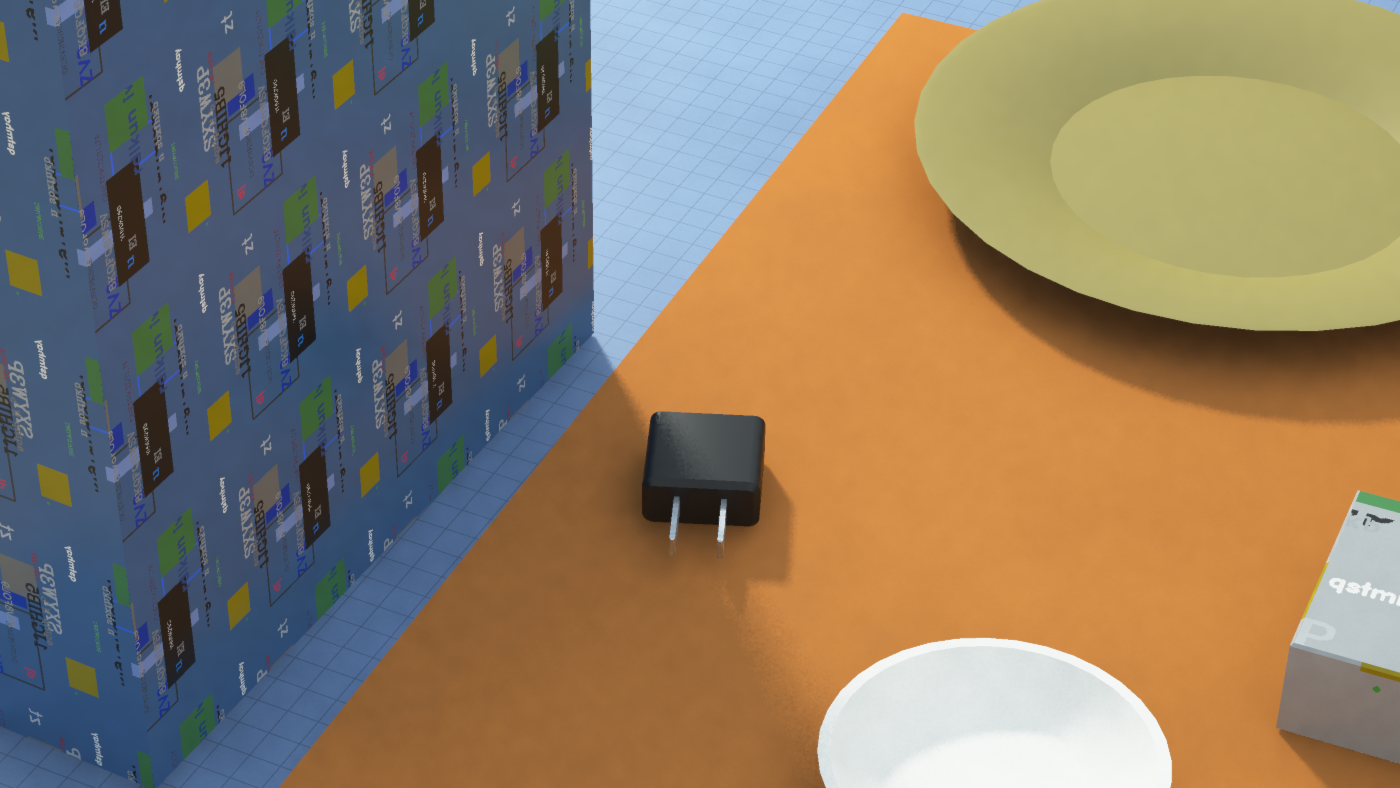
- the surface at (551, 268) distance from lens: 88.6cm
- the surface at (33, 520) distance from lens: 73.6cm
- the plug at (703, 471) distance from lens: 84.9cm
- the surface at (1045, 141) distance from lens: 100.1cm
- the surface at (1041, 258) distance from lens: 93.2cm
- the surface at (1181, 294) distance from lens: 92.2cm
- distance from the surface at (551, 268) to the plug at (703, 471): 7.9cm
